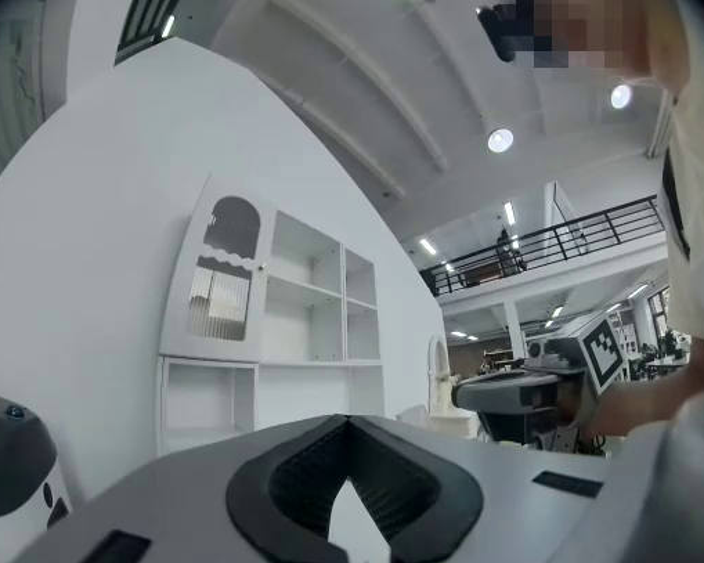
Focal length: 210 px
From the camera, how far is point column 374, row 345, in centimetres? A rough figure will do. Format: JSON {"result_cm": 117}
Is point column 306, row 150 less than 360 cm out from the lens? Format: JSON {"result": true}
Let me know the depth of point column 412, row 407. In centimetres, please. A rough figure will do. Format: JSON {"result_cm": 165}
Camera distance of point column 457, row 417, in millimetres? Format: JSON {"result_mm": 1587}
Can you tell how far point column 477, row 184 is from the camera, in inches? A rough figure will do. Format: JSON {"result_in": 196}
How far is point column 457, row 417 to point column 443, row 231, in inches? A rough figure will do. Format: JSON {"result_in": 211}
